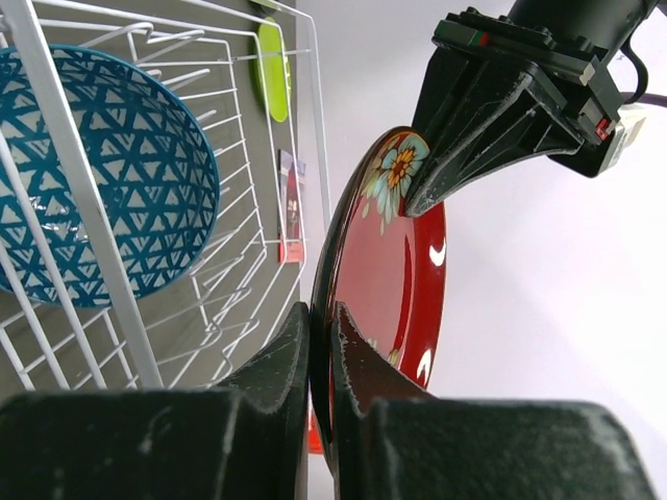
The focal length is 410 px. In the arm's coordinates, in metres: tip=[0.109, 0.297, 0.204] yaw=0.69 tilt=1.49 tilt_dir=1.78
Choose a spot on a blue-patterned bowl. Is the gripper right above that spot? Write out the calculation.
Blue-patterned bowl: at (147, 146)
Where the gripper would land: (130, 309)
Error right in the image ≈ 0.035 m
Error up in the image ≈ 0.091 m
Image right, in the arm's axes = (cos(yaw), sin(yaw)) = (cos(0.69), sin(0.69)) = (0.771, 0.637)
Image up, in the arm's axes = (-sin(yaw), cos(yaw)) = (-0.637, 0.771)
Move = error right * image right + error up * image up = 0.035 * (0.771, 0.637) + 0.091 * (-0.637, 0.771) = (-0.031, 0.092) m
Target = tip + move = (0.109, 0.297) + (-0.031, 0.092) = (0.078, 0.389) m
Distance to move = sqrt((-0.031)^2 + 0.092^2) = 0.097 m
Lined up (within 0.02 m)? 0.097 >= 0.02, so no
